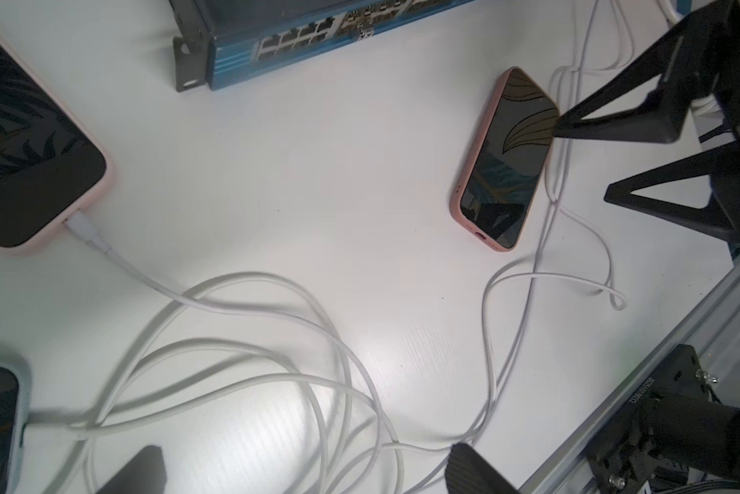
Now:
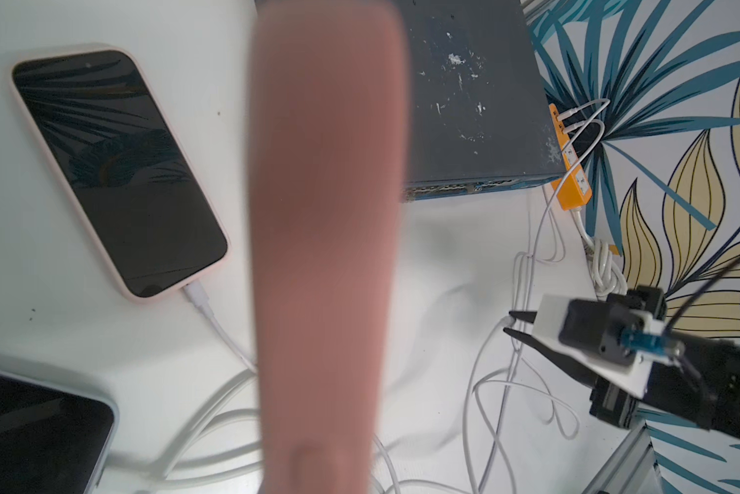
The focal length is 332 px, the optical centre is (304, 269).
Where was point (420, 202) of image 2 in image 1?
[395, 32]
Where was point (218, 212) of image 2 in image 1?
[90, 120]
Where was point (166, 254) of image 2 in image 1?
[26, 188]
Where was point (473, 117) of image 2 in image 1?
out of view
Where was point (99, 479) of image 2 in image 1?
[22, 440]
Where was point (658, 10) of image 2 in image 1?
out of view
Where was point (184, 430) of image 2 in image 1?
[113, 374]
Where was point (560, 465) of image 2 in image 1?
[621, 325]
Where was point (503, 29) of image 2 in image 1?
out of view
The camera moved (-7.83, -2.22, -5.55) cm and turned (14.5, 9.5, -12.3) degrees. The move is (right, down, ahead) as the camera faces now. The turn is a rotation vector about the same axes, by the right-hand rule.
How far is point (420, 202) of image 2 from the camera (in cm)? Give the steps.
In image 1: (395, 32)
Lens distortion: small, but non-square pixels can throw off triangulation
Estimated depth: about 36.9 cm
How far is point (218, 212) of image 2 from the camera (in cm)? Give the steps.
In image 1: (90, 120)
Lens distortion: small, but non-square pixels can throw off triangulation
Estimated depth: about 24.5 cm
